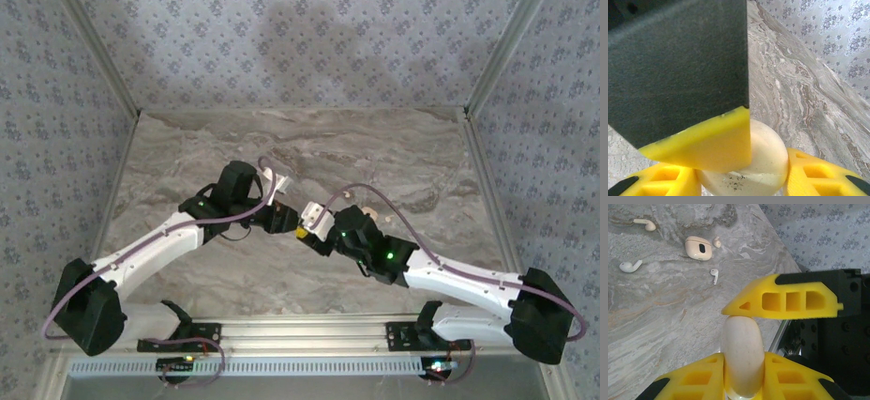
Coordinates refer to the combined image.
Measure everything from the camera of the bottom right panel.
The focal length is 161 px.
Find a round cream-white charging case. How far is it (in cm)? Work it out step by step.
Position in the image: (743, 347)
Edge pixels: (724, 358), (764, 358)
Apparent size = 764 - 724 = 40 px
Physical size: about 1.8 cm
Distance = focal length * physical size / apparent size = 161 * 1.8 / 40 = 7.2 cm
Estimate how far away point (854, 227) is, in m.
0.486
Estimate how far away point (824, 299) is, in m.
0.079
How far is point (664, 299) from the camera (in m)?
0.258
